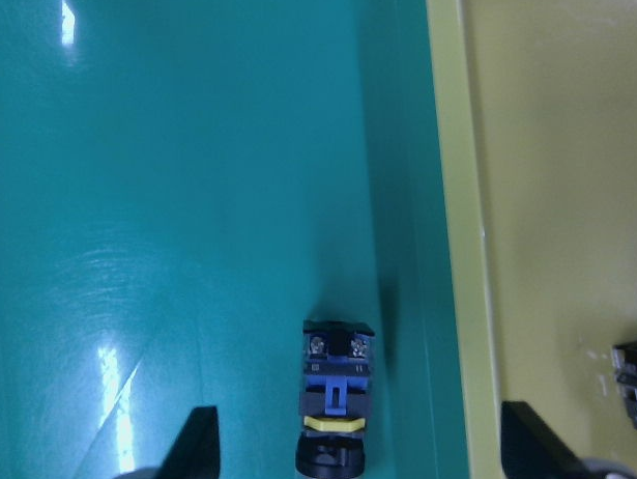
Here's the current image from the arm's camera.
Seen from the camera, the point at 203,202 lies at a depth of 223 mm.
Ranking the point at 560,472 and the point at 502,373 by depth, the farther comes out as the point at 502,373.
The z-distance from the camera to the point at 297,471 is 193 mm.
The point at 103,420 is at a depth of 220 mm.
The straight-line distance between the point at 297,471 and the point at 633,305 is 171 mm.
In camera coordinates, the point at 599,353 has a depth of 224 mm.
